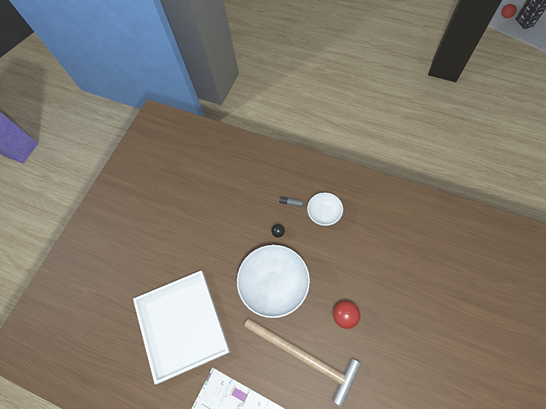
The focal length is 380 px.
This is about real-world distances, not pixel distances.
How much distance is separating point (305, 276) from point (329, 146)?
1.065 meters

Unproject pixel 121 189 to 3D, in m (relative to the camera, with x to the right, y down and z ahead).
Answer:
(-0.482, -0.049, 1.201)

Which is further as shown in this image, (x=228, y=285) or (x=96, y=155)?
(x=96, y=155)

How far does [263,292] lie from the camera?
41.00 inches

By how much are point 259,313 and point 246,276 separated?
112mm

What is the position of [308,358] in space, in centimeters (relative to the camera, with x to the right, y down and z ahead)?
(9.0, 38.8, 94.9)

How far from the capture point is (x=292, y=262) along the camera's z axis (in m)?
1.045

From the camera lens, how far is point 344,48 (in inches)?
85.88

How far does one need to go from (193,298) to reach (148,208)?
32.0cm

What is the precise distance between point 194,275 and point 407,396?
628 mm

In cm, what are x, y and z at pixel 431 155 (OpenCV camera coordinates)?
(79.1, -24.7, 187.7)

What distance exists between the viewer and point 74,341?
1.027 m

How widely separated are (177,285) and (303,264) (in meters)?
0.362

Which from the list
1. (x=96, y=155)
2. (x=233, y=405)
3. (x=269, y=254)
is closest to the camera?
(x=233, y=405)

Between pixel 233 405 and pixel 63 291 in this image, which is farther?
pixel 63 291

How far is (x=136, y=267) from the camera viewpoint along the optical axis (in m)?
1.097

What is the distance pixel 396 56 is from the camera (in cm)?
213.1

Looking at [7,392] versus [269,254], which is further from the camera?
[7,392]

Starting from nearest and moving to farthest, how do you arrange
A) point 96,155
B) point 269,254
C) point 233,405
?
point 233,405 → point 269,254 → point 96,155

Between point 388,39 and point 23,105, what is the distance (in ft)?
7.034

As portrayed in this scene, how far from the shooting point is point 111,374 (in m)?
0.989

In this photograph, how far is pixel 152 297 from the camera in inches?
41.62

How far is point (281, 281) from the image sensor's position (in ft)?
3.444
